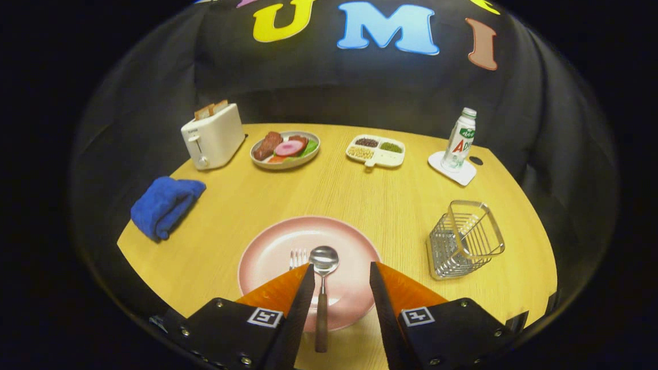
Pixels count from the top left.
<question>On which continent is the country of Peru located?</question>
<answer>South America</answer>
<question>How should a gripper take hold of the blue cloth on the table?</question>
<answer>Pinch a raised fold and lift gently.</answer>
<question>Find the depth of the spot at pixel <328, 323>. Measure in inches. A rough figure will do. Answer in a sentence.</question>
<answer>The distance from the camera to the spot at pixel <328, 323> comes out to 6 in.</answer>
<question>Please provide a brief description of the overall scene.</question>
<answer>A gripper is positioned over a light wooden table that is arranged with tableware, food and a few household items. Dark fabric surrounds the table, and large colourful letters are visible on it at the top of the view.</answer>
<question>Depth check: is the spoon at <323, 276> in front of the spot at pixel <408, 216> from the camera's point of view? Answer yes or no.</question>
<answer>Yes</answer>
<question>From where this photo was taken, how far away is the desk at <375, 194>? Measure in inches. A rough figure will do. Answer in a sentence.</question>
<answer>As far as I can tell, the desk at <375, 194> is 15 in from the camera.</answer>
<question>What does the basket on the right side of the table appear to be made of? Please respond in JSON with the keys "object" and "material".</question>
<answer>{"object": "basket", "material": "metal wire"}</answer>
